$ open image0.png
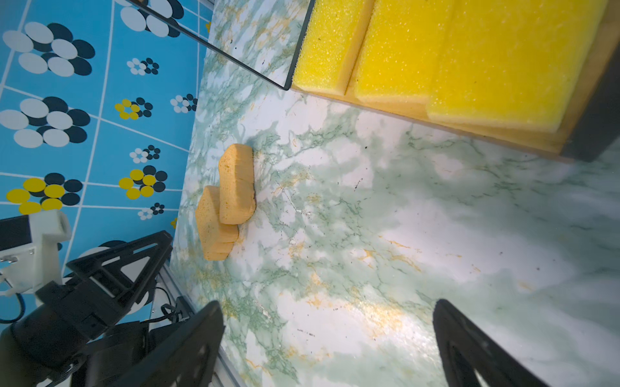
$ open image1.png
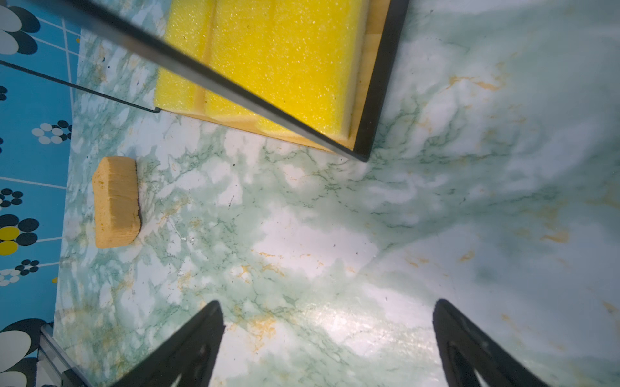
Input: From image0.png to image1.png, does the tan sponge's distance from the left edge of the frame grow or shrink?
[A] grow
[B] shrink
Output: B
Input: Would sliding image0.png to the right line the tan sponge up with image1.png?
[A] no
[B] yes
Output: A
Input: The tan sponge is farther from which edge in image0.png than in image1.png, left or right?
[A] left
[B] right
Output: A
